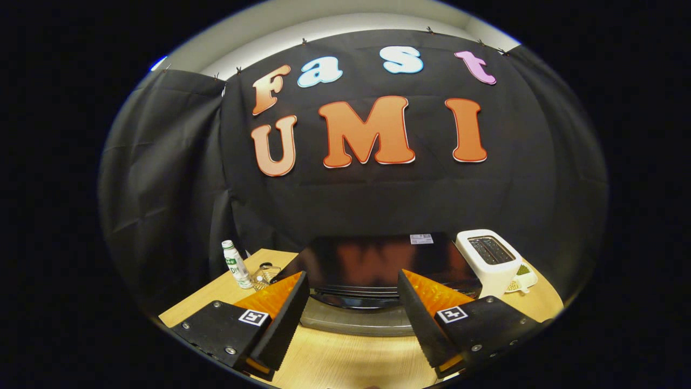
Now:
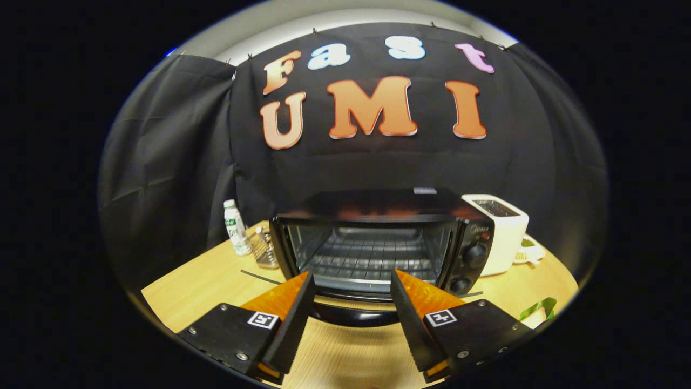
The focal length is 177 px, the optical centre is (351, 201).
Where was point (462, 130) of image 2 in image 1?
[462, 154]
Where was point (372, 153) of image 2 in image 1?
[368, 184]
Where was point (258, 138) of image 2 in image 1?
[252, 162]
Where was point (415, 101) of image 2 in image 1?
[413, 124]
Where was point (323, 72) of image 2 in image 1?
[314, 90]
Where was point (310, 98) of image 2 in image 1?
[302, 122]
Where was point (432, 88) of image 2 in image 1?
[431, 107]
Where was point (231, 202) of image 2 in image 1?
[229, 242]
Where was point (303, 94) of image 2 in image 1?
[294, 117]
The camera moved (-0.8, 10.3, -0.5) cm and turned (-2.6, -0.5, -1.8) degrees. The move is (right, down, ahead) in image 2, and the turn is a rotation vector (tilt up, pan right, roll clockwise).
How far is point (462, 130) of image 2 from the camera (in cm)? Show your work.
Match in image 1: (462, 154)
Lens distortion: too large to triangulate
Depth by eye ≈ 51.0 cm
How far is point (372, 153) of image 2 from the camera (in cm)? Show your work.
Match in image 1: (368, 184)
Lens distortion: too large to triangulate
Depth by eye ≈ 63.2 cm
